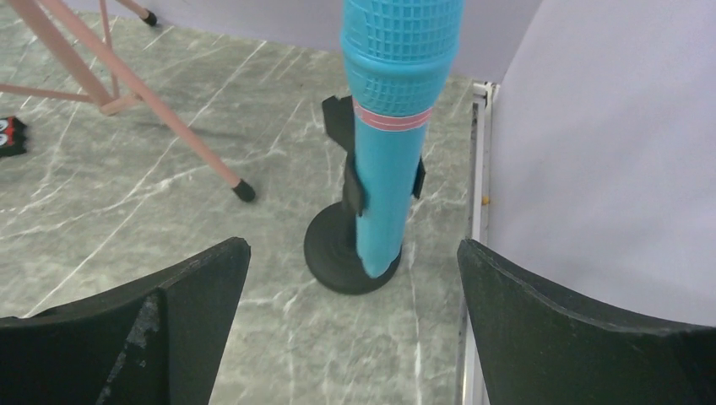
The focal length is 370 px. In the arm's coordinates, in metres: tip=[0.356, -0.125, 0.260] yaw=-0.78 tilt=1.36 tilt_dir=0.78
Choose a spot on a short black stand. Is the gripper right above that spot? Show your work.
Short black stand: at (334, 261)
Where the gripper would land: (346, 337)
Gap right in the picture ≈ -0.014 m
Gap up in the picture ≈ 0.076 m
Picture right, in the arm's axes = (cos(yaw), sin(yaw)) = (cos(-0.78), sin(-0.78)) = (0.711, -0.703)
Picture up, in the arm's axes = (-sin(yaw), cos(yaw)) = (0.703, 0.711)
Move = gap right × picture right + gap up × picture up = -0.014 × (0.711, -0.703) + 0.076 × (0.703, 0.711) = (0.043, 0.064) m
Goal = tip + move = (0.356, -0.125) + (0.043, 0.064) = (0.399, -0.061) m
Distance to move = √(0.043² + 0.064²) = 0.077 m
Lined up (within 0.02 m)? 0.077 ≥ 0.02, so no
